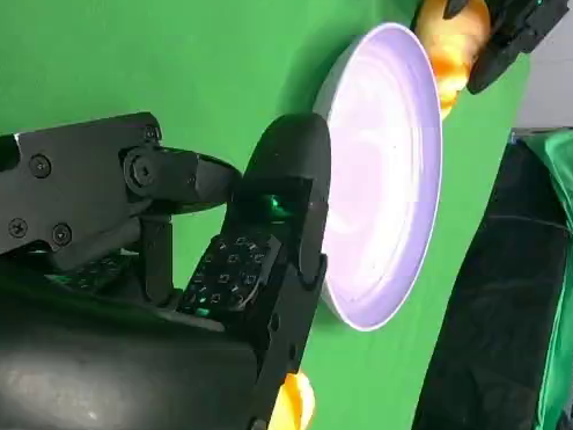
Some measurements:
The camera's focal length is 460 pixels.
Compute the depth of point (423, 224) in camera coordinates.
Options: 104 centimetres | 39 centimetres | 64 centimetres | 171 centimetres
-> 39 centimetres
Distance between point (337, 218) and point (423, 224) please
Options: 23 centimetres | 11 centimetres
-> 11 centimetres
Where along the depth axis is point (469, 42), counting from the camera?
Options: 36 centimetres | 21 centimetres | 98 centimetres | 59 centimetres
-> 36 centimetres
